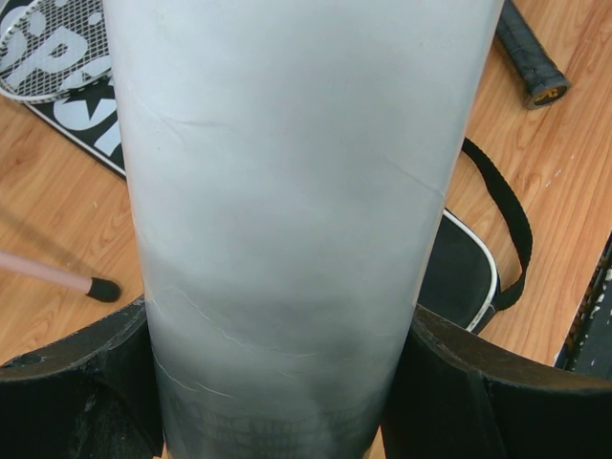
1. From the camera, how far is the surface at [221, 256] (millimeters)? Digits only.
66
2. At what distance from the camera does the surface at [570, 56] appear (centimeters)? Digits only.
34.3
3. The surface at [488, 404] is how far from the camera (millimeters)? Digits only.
65
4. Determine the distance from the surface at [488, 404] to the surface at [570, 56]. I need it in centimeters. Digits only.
37.1
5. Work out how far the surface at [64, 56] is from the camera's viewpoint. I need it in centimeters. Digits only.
47.6
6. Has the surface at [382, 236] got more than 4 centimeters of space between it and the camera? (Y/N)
Y.
